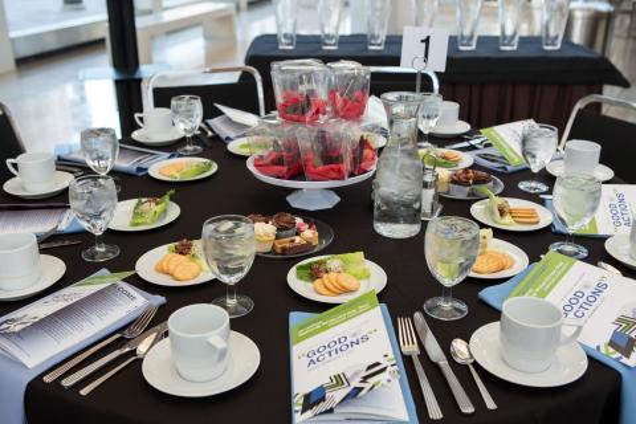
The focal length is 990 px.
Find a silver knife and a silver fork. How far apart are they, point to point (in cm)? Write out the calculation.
Silver knife: at (111, 357), depth: about 130.3 cm
Silver fork: at (106, 342), depth: about 133.3 cm
Offset across the image: about 2.0 cm
Depth offset = 133.3 - 130.3 = 3.0 cm
Total distance = sqrt(offset across the image^2 + depth offset^2) = sqrt(2.0^2 + 3.0^2) = 3.6 cm
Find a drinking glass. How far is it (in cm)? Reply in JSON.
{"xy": [229, 257], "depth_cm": 136.1}
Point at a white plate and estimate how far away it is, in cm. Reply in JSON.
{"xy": [502, 370], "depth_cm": 126.6}
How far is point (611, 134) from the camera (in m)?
2.248
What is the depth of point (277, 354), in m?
1.309
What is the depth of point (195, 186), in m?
1.891
